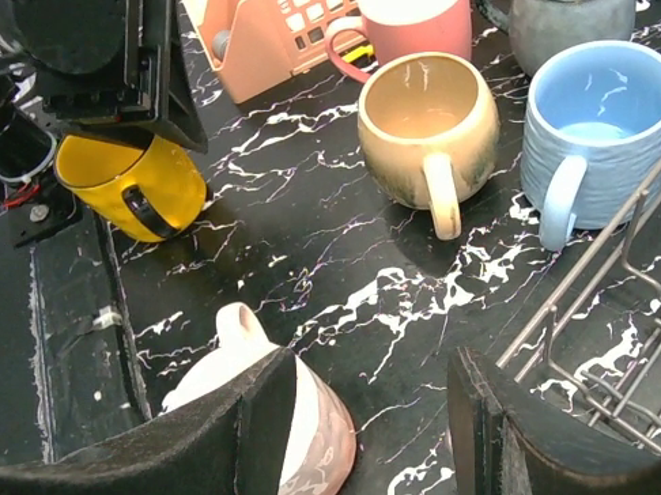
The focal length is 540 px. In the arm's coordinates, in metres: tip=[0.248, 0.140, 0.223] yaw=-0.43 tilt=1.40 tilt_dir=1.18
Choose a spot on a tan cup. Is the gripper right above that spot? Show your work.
Tan cup: at (429, 121)
Spot straight below the gripper: (450, 487)
Gap right in the picture ≈ 0.004 m
Gap up in the picture ≈ 0.258 m
Picture right, in the arm's axes = (cos(yaw), sin(yaw)) = (cos(-0.43), sin(-0.43)) = (0.909, -0.417)
Picture up, in the arm's axes = (-sin(yaw), cos(yaw)) = (0.417, 0.909)
Move = gap right · picture right + gap up · picture up = 0.004 · (0.909, -0.417) + 0.258 · (0.417, 0.909) = (0.111, 0.233) m
New position = tip + move = (0.248, 0.140) + (0.111, 0.233) = (0.359, 0.373) m
Length of the move = √(0.111² + 0.233²) = 0.258 m
Lined up (within 0.02 m)? 0.258 ≥ 0.02, so no
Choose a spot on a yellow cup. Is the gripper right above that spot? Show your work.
Yellow cup: at (150, 192)
Spot straight below the gripper: (450, 487)
Gap right in the picture ≈ -0.213 m
Gap up in the picture ≈ 0.214 m
Picture right, in the arm's axes = (cos(yaw), sin(yaw)) = (cos(-0.43), sin(-0.43)) = (0.909, -0.417)
Picture up, in the arm's axes = (-sin(yaw), cos(yaw)) = (0.417, 0.909)
Move = gap right · picture right + gap up · picture up = -0.213 · (0.909, -0.417) + 0.214 · (0.417, 0.909) = (-0.104, 0.283) m
New position = tip + move = (0.248, 0.140) + (-0.104, 0.283) = (0.144, 0.423) m
Length of the move = √((-0.104)² + 0.283²) = 0.302 m
Lined up (within 0.02 m)? 0.302 ≥ 0.02, so no
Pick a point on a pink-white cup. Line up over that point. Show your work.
Pink-white cup: at (414, 6)
Spot straight below the gripper: (450, 487)
Gap right in the picture ≈ 0.004 m
Gap up in the picture ≈ 0.311 m
Picture right, in the arm's axes = (cos(yaw), sin(yaw)) = (cos(-0.43), sin(-0.43)) = (0.909, -0.417)
Picture up, in the arm's axes = (-sin(yaw), cos(yaw)) = (0.417, 0.909)
Move = gap right · picture right + gap up · picture up = 0.004 · (0.909, -0.417) + 0.311 · (0.417, 0.909) = (0.133, 0.281) m
New position = tip + move = (0.248, 0.140) + (0.133, 0.281) = (0.381, 0.421) m
Length of the move = √(0.133² + 0.281²) = 0.311 m
Lined up before moving (within 0.02 m)? 0.311 ≥ 0.02, so no
